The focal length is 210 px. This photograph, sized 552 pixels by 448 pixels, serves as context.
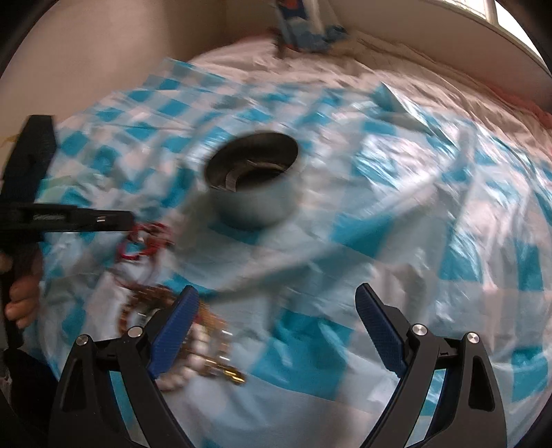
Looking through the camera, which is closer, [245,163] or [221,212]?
[221,212]

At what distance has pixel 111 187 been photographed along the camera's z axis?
0.269 meters

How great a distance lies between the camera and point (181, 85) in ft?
1.441

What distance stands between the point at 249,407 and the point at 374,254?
0.137 metres

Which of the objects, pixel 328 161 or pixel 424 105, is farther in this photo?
pixel 424 105

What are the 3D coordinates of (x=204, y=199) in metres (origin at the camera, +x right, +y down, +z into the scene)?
(-0.079, -0.035, 0.222)

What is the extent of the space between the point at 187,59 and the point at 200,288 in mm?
1000

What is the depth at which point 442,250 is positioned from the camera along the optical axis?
130 mm

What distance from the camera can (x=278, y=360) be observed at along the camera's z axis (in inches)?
4.67

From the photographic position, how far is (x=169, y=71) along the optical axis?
16.72 inches

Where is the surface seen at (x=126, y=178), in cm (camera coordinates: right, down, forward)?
(-24.2, -8.5, 27.2)

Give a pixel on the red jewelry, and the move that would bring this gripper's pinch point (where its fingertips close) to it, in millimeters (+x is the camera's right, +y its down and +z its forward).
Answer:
[148, 241], offset (-134, -25, 63)

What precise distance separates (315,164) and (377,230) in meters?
0.120

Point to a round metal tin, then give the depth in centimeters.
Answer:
(255, 179), 22.2 centimeters

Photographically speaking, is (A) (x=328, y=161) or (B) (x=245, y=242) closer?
(B) (x=245, y=242)

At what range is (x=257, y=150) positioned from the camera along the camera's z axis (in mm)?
221

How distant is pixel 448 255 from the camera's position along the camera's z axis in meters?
0.130

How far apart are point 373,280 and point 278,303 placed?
0.232 feet

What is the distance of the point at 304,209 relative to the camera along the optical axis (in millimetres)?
201
